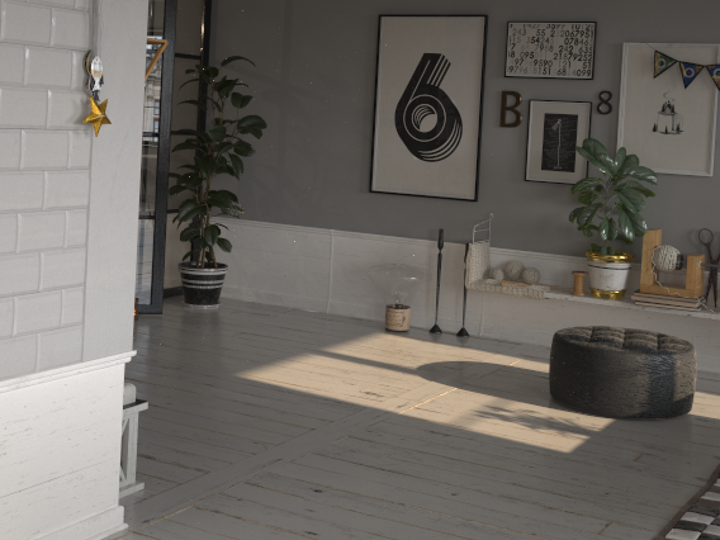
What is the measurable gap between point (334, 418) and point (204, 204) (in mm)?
2867

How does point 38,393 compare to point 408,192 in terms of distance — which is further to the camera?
point 408,192

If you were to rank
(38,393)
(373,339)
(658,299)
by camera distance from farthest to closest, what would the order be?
(373,339) > (658,299) > (38,393)

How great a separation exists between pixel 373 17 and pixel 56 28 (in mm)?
4681

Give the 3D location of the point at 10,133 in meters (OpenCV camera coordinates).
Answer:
(-0.99, -0.38, 3.14)

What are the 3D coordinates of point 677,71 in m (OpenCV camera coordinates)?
(1.92, -1.20, 6.69)

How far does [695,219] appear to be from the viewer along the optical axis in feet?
22.2

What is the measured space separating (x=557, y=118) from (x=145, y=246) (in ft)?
9.33

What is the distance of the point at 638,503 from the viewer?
4349 millimetres

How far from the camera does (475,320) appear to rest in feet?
24.7

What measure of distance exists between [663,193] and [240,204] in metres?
2.86

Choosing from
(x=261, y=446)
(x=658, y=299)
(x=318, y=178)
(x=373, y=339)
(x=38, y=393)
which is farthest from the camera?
(x=318, y=178)

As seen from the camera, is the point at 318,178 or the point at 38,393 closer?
the point at 38,393

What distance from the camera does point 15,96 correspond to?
3.14 m

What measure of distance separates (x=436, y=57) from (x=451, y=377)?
92.0 inches

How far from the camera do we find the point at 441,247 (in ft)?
24.4

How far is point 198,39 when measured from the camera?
8.28 metres

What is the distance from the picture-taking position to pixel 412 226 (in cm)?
769

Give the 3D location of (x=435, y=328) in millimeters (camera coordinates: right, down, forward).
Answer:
(500, 384, 7513)

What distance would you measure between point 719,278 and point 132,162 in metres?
4.24

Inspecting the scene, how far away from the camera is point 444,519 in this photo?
4.08 metres

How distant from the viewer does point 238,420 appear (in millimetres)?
5200

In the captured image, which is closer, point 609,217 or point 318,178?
point 609,217
